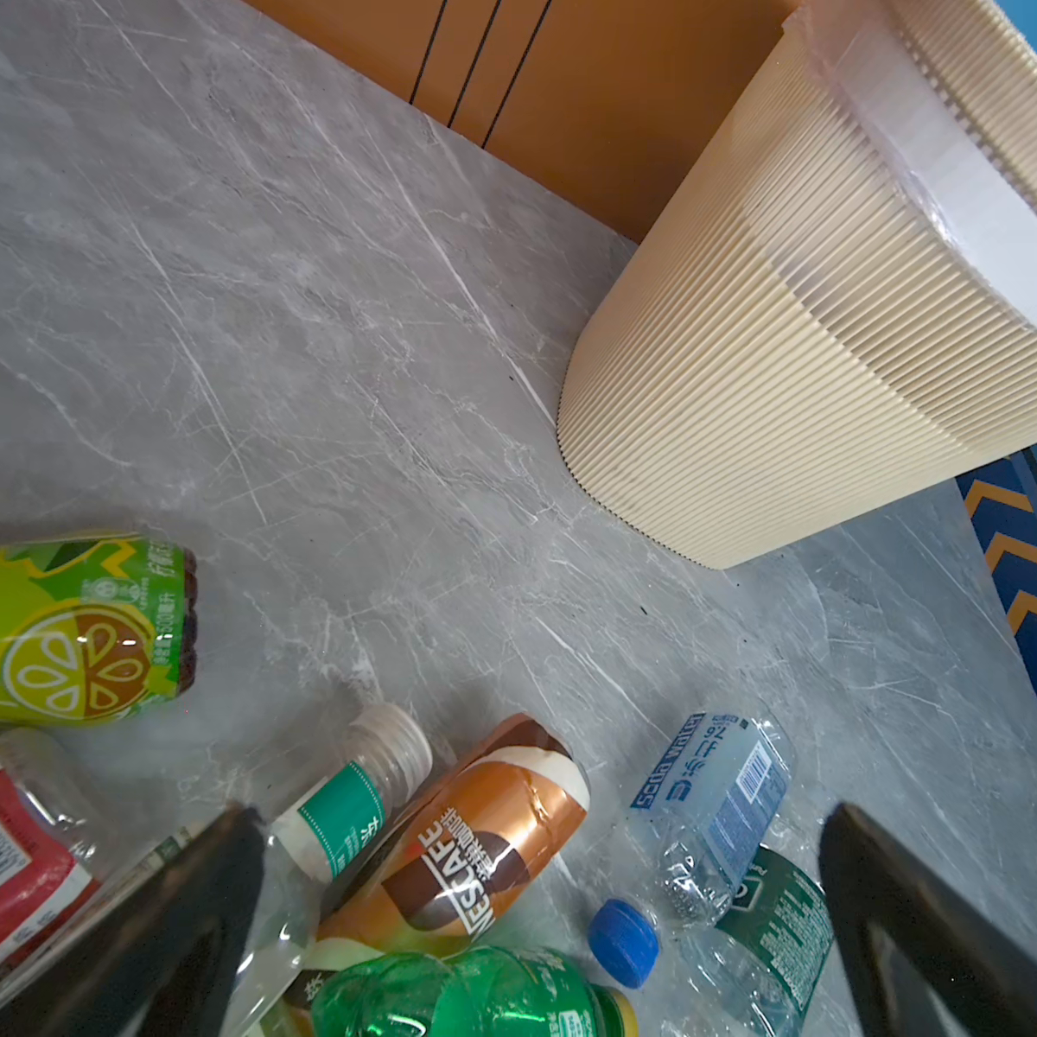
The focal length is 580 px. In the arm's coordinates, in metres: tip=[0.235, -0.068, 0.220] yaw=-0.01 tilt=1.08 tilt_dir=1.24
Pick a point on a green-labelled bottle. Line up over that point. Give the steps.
Green-labelled bottle: at (498, 991)
Where the gripper would land: (312, 862)
Error right in the picture ≈ 0.065 m
Error up in the picture ≈ -0.038 m
Picture right, in the arm's axes = (cos(yaw), sin(yaw)) = (cos(-0.01), sin(-0.01)) = (1.000, -0.010)
Picture up, in the arm's axes = (-sin(yaw), cos(yaw)) = (0.010, 1.000)
Move = error right × picture right + error up × picture up = 0.065 × (1.000, -0.010) + (-0.038) × (0.010, 1.000) = (0.065, -0.039) m
Goal = tip + move = (0.235, -0.068) + (0.065, -0.039) = (0.300, -0.107) m
Distance to move = √(0.065² + (-0.039)²) = 0.076 m
Lined up before the move (within 0.02 m)? 0.076 ≥ 0.02, so no
